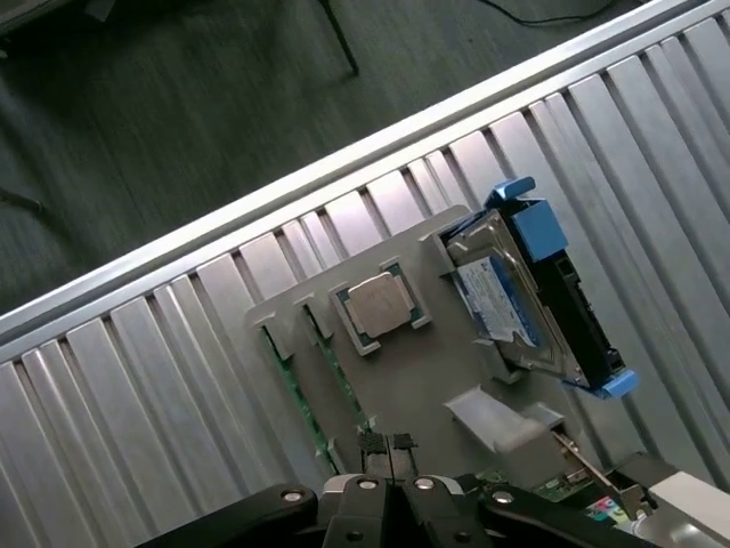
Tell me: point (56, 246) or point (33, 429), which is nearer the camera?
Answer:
point (33, 429)
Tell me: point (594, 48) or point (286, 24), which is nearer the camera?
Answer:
point (594, 48)
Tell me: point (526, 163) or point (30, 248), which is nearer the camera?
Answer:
point (526, 163)
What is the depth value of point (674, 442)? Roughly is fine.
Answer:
around 38 cm
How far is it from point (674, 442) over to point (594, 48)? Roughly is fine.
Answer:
around 35 cm
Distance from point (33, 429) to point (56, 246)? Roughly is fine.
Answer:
around 102 cm
